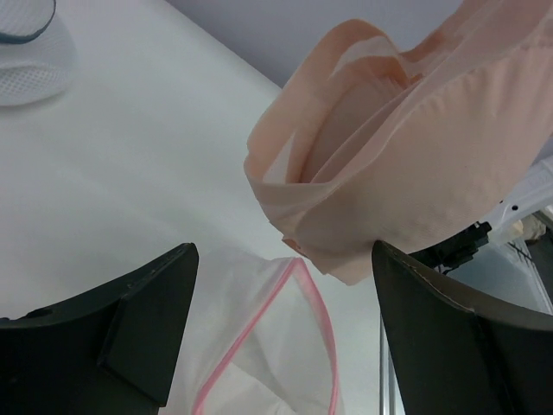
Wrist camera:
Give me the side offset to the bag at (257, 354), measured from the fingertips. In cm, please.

2.4 centimetres left.

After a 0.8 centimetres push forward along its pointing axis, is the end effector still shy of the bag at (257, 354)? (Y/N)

Y

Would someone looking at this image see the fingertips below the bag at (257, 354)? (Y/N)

N.

